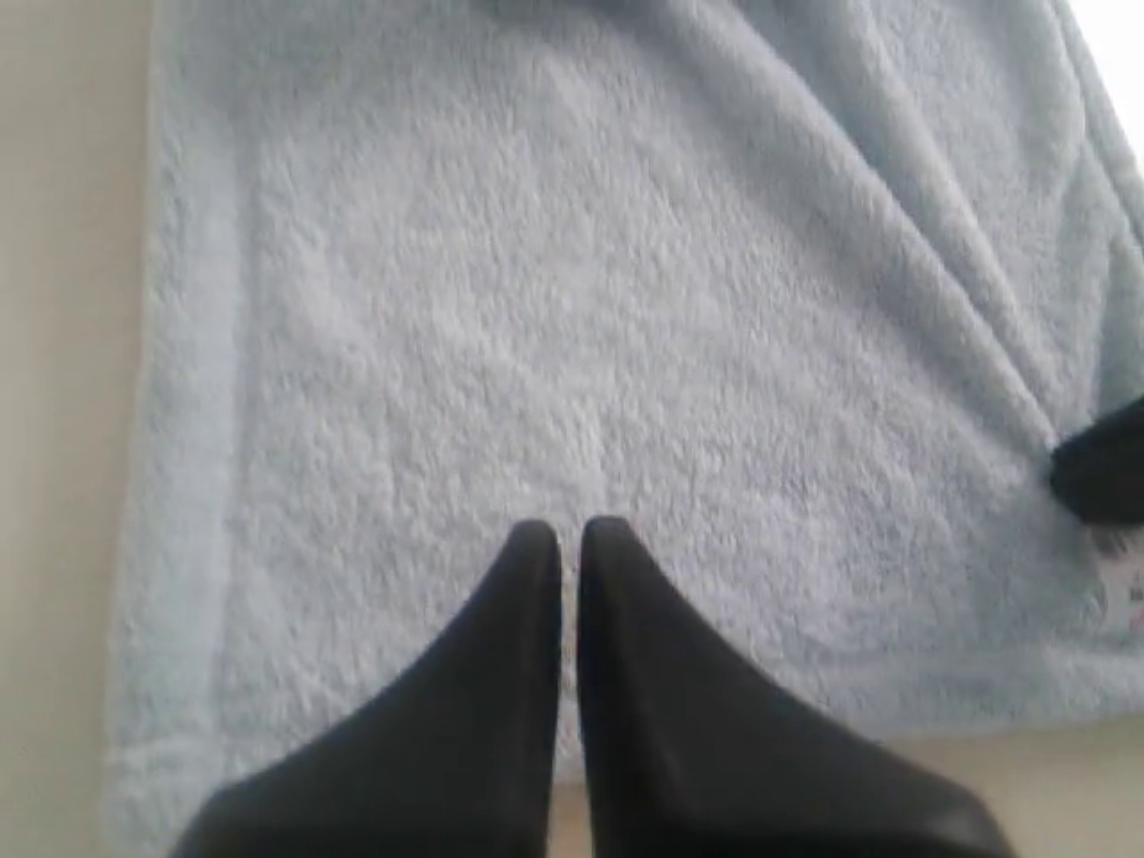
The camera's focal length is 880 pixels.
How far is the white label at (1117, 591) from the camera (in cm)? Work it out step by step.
Real size ≈ 3.1 cm
Endpoints: (1117, 529), (1117, 631)
Apparent size = 631 − 529 = 102 px
Depth = focal length × real size / apparent size = 880 × 3.1 / 102 = 26.7 cm
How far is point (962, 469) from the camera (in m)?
0.27
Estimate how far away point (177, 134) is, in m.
0.22
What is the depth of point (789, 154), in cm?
27.8
